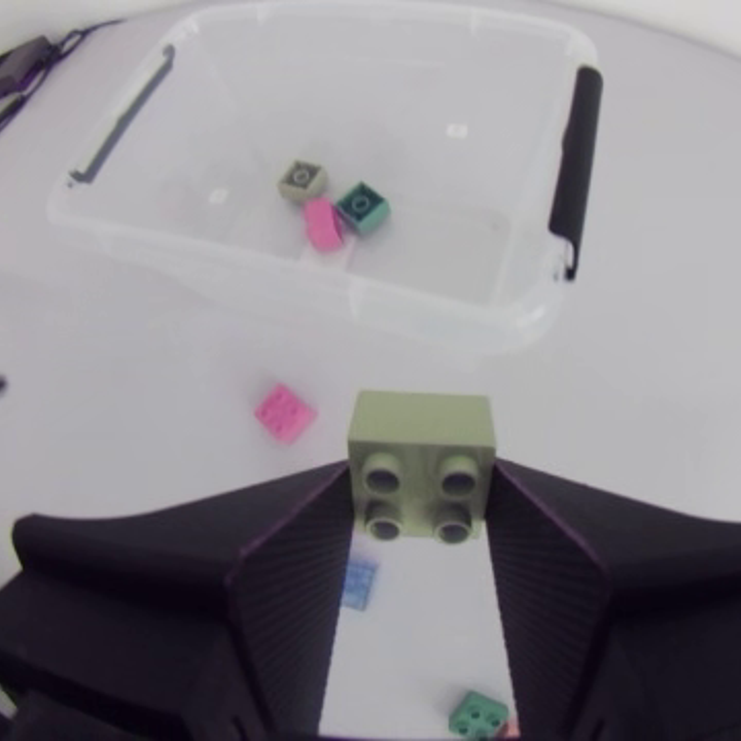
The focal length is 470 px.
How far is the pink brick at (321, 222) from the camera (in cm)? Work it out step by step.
Real size ≈ 4.3 cm
Endpoints: (317, 199), (328, 252)
Apparent size = √((328 - 317)² + (252 - 199)²) = 54 px
Distance = focal length · real size / apparent size = 470 · 4.3 / 54 = 37.4 cm
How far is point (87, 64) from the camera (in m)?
0.528
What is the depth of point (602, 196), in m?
0.370
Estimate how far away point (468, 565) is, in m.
0.296
